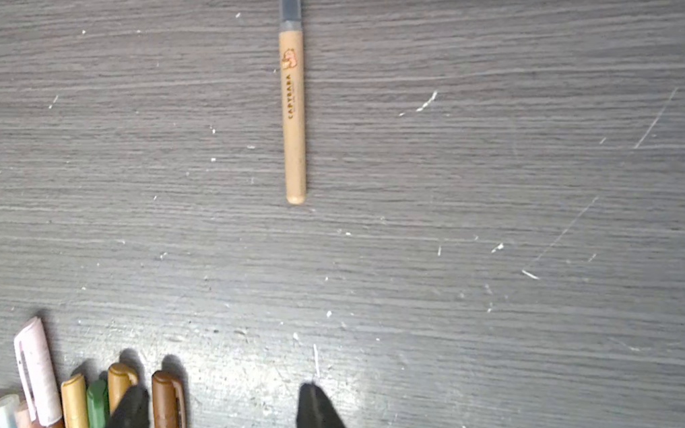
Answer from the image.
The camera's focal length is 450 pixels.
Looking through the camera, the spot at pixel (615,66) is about 230 millimetres away.
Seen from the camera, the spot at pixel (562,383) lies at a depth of 258 millimetres.
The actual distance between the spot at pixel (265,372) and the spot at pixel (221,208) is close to 87 millimetres.
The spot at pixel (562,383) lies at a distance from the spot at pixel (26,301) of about 291 millimetres.
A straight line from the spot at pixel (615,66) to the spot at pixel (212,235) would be 202 millimetres long.
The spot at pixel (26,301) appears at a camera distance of 249 millimetres.
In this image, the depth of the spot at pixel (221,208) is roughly 239 millimetres.
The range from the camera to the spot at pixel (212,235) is 242 millimetres.
